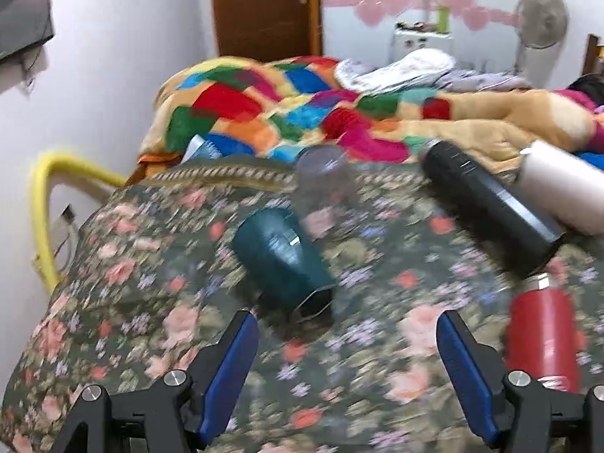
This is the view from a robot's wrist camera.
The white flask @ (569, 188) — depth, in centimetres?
29.1 centimetres
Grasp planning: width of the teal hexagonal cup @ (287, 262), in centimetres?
6.0 centimetres
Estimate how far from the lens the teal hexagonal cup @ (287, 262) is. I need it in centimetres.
23.5 centimetres
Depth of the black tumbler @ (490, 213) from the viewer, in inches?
11.3 inches
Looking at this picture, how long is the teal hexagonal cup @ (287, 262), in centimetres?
9.8 centimetres
